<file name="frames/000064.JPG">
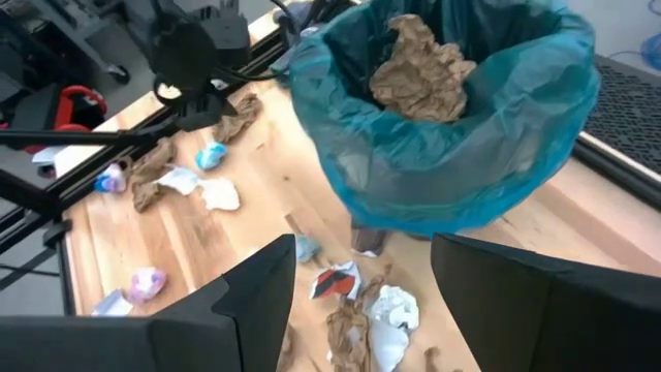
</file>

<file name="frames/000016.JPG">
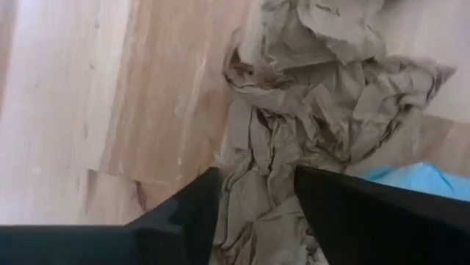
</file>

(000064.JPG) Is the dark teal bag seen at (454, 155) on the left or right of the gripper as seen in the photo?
right

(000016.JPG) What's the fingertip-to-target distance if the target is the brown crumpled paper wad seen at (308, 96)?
approximately 0.041 m

